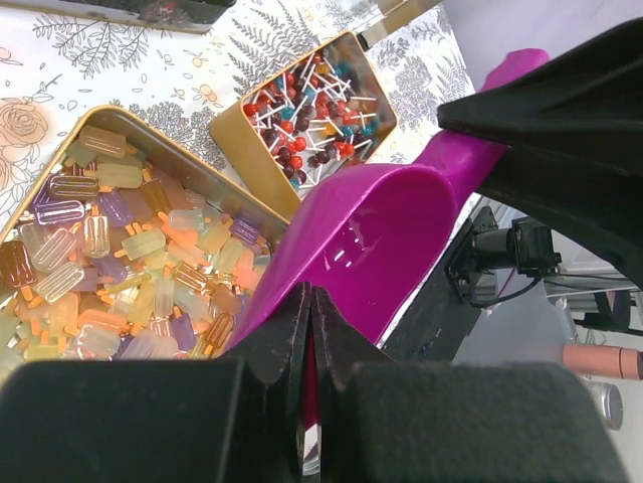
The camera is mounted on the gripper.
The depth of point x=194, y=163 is 27.1 cm.
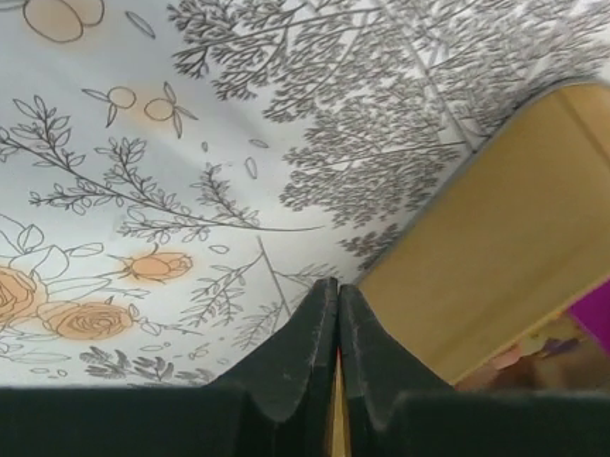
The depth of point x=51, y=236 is 16.1 cm.
